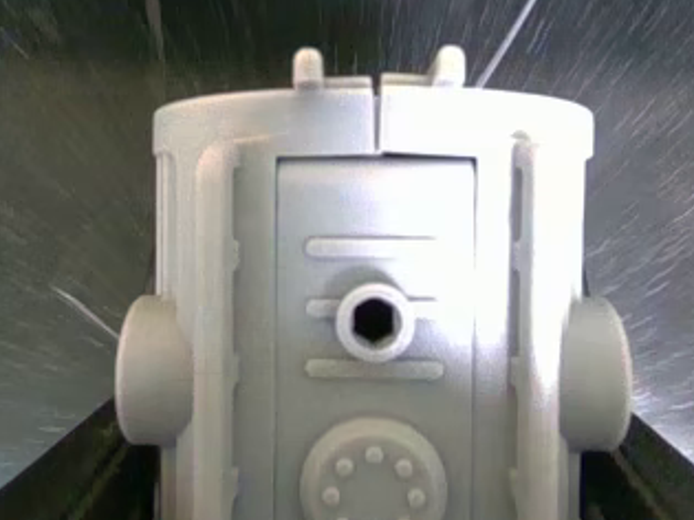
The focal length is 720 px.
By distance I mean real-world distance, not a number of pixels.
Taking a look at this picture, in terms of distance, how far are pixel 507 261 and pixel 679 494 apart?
26 mm

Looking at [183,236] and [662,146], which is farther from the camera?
[662,146]

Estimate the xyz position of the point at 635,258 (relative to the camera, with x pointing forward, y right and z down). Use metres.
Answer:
(0.164, 0.065, 0.000)

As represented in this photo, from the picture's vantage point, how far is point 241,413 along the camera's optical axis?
7.3 centimetres

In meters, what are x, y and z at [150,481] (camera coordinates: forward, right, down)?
(0.078, -0.021, 0.024)

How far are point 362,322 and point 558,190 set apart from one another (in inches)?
0.93

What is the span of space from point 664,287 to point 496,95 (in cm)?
11.0

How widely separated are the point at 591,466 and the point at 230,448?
38mm

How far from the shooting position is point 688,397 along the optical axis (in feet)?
0.54

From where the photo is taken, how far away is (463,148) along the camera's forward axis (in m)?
0.07

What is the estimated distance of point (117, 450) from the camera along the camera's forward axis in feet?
0.24

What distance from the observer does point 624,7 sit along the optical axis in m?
0.16

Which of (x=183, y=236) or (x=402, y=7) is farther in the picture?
(x=402, y=7)

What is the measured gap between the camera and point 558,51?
0.531 ft

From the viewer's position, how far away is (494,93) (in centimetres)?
7.3

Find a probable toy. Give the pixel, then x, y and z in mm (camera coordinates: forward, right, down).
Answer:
(373, 366), at (72, 3, 10)

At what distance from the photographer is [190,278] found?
73 mm

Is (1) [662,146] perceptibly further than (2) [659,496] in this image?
Yes
